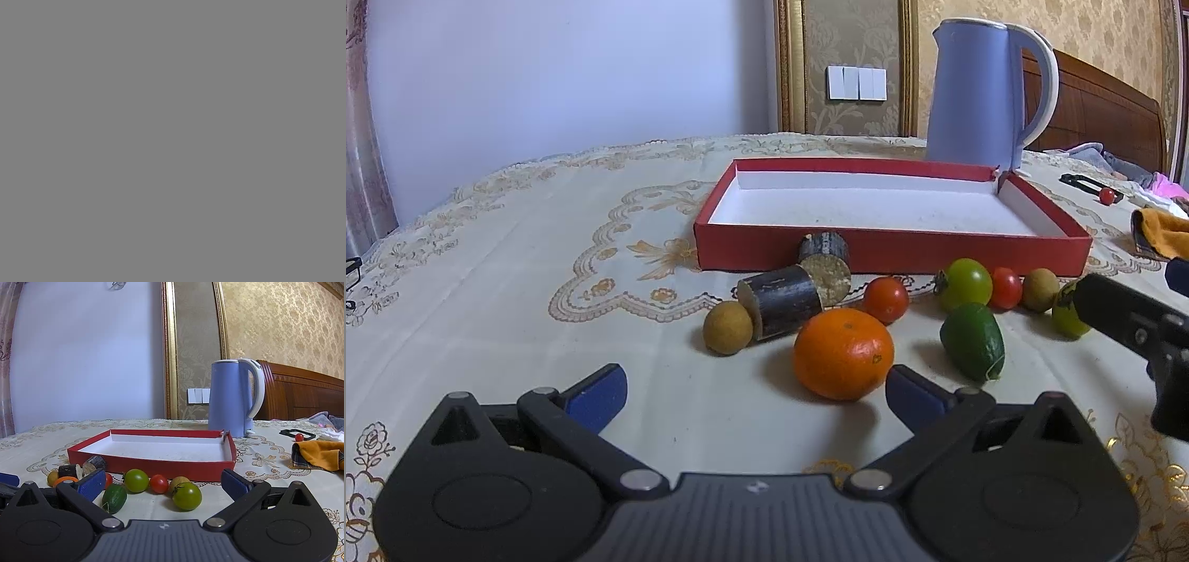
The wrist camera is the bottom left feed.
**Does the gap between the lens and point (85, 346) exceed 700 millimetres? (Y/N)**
Y

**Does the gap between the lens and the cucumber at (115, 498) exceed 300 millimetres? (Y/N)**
N

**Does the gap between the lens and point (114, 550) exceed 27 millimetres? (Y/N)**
Y

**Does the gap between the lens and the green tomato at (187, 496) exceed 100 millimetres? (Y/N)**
Y

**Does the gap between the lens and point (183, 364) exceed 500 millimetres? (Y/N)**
Y

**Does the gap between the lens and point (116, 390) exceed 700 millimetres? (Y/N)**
Y

